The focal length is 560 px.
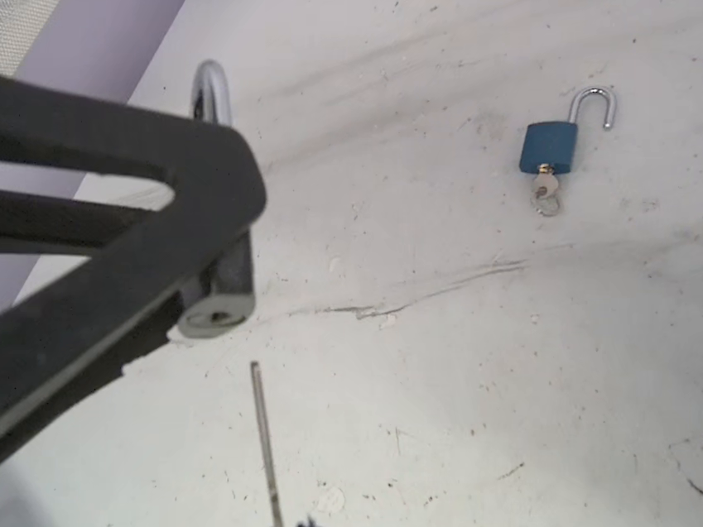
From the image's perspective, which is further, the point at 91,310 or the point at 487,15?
the point at 487,15

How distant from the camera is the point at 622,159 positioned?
29.6 centimetres

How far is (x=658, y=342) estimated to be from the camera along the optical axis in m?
0.26

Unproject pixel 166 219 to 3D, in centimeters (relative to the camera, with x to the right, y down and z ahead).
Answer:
(-2.8, -0.6, 8.1)

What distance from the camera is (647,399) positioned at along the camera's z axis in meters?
0.25

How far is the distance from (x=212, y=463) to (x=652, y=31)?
1.105ft

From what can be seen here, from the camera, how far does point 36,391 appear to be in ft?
0.21

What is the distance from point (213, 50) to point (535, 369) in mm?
411

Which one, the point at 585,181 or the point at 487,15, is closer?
the point at 585,181

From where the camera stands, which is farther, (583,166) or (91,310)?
(583,166)

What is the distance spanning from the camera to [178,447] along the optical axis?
353 mm

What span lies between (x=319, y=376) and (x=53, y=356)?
0.872 feet

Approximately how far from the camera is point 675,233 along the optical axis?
0.892 feet

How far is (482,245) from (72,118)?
25.9 centimetres

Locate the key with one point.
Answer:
[265,441]

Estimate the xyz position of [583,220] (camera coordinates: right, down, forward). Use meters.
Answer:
(0.112, -0.021, 0.293)

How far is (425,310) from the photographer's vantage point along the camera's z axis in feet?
1.02

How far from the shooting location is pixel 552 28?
34.7 centimetres
